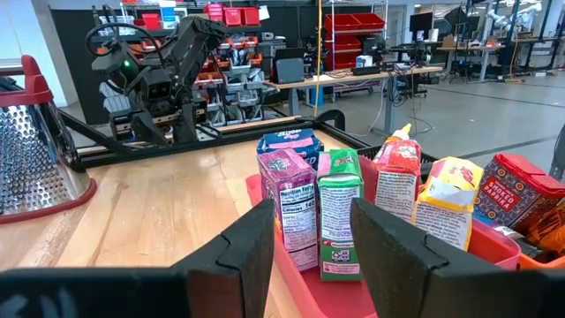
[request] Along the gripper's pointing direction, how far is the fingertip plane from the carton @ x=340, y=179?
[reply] Looking down the gripper's axis, the fingertips are behind the carton @ x=340, y=179 by 12.2 centimeters.
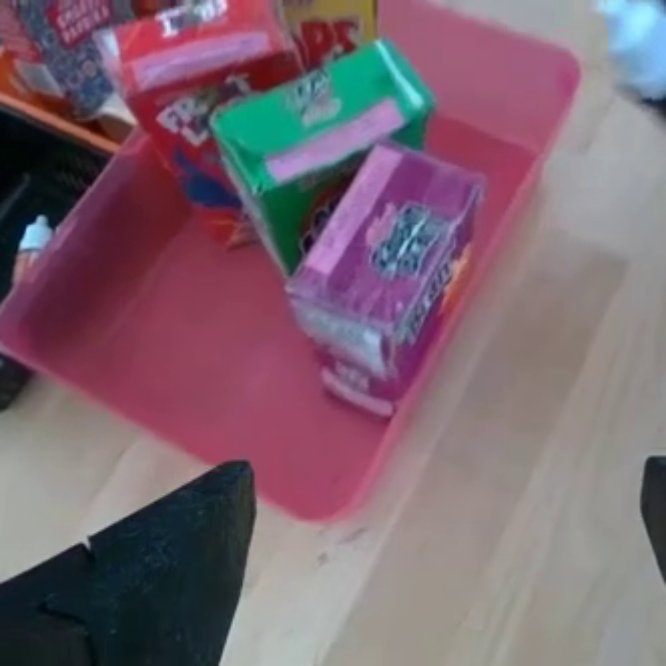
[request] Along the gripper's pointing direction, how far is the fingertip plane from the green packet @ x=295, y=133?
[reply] Looking down the gripper's axis, the fingertips are behind the green packet @ x=295, y=133 by 15.8 centimeters.
